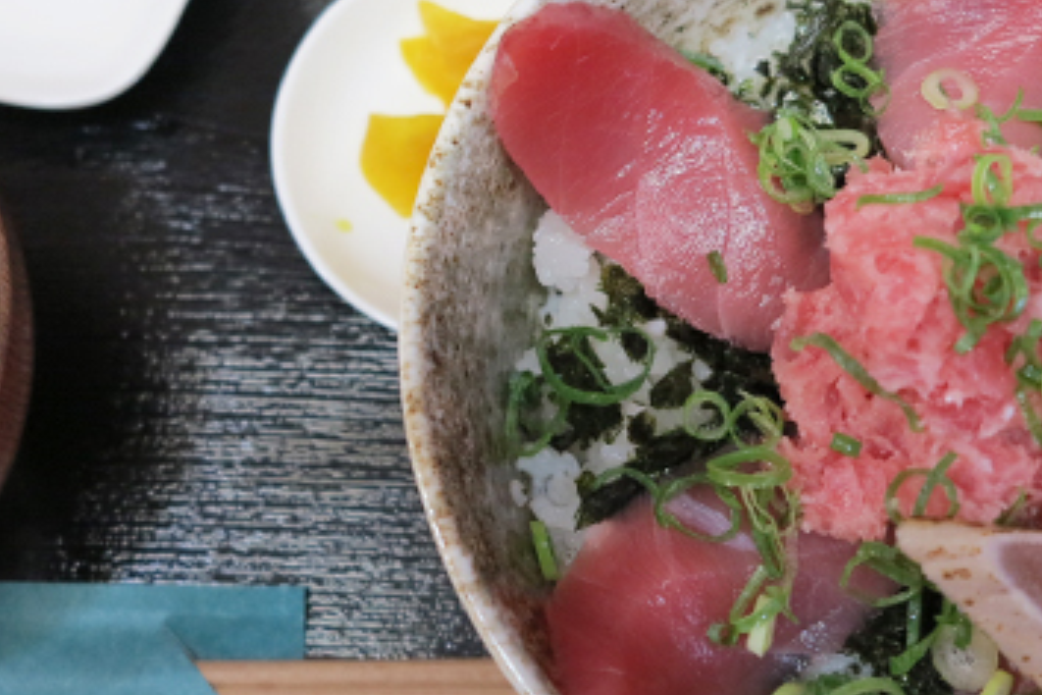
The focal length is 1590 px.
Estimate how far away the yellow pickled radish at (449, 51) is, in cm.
34.9
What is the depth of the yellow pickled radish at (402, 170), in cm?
34.2
